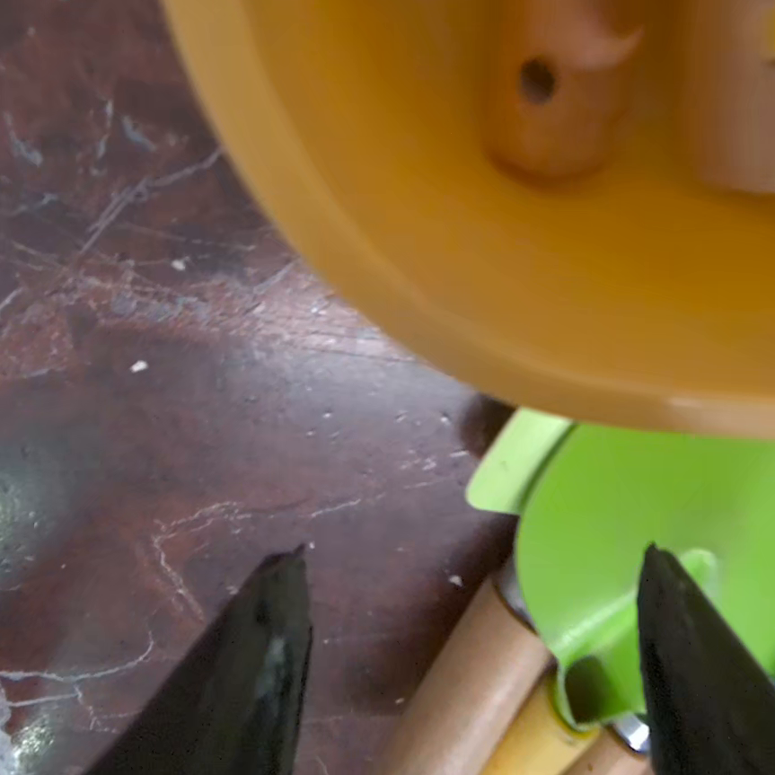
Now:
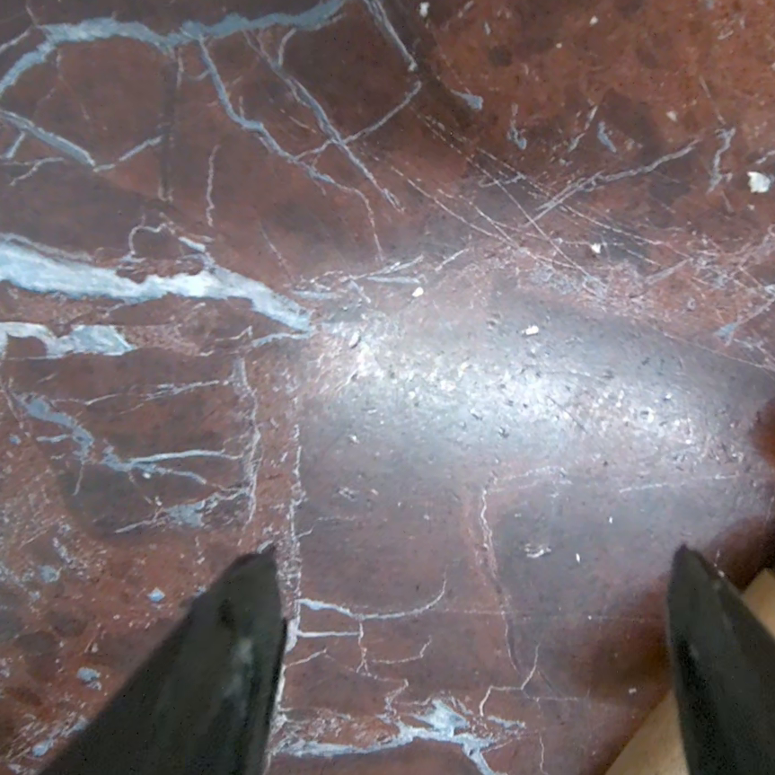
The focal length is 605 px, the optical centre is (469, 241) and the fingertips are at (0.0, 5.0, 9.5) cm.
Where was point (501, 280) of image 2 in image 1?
[77, 317]
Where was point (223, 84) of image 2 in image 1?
out of view
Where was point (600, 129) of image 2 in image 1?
[127, 126]
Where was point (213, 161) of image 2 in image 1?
out of view
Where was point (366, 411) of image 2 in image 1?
out of view
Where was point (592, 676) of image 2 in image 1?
[350, 694]
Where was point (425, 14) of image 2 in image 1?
out of view
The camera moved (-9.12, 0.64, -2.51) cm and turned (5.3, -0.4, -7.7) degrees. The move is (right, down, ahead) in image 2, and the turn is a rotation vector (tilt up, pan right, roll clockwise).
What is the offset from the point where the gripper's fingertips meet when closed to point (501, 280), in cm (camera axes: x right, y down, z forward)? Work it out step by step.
Match in image 1: (77, 317)
Lens distortion: small
With the camera's turn undone = (77, 317) rotated by (-5.3, 0.4, 7.7) degrees = (68, 320)
Disparity in x = 68 − 501 = -433 px
Pixels from centre = 68 − 469 = -401 px
Depth = (focal length × move right − pixels from centre × move ahead) ÷ disparity = (605 × (-9.12) − (-401) × (-2.51)) ÷ (-433) = (-5517.6 − 1006.51) ÷ (-433) = -6524.11 ÷ (-433) = 15.1 cm
Right of the camera = (x − centre x) × depth ÷ focal length = (501 − 469) × 15.1 ÷ 605 = 0.8 cm
Down from the camera = (y − centre y) × depth ÷ focal length = (280 − 241) × 15.1 ÷ 605 = 1.0 cm
Offset = (right, down, depth) − fingertips = (0.8, 1.0, 15.1) − (0.0, 5.0, 9.5) = (0.8, -4.0, 5.6) cm
Is that point where the fingertips would close? no
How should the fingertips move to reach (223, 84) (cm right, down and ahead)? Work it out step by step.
Match in image 1: out of view, so can't triangulate
Depth ≈ 13.4 cm
Right of the camera ≈ -5.5 cm
Down from the camera ≈ -3.2 cm
Offset = (right, down, depth) − fingertips = (-5.5, -3.2, 13.4) − (0.0, 5.0, 9.5) = (-5.5, -8.2, 3.9) cm
Is that point where the fingertips would close? no
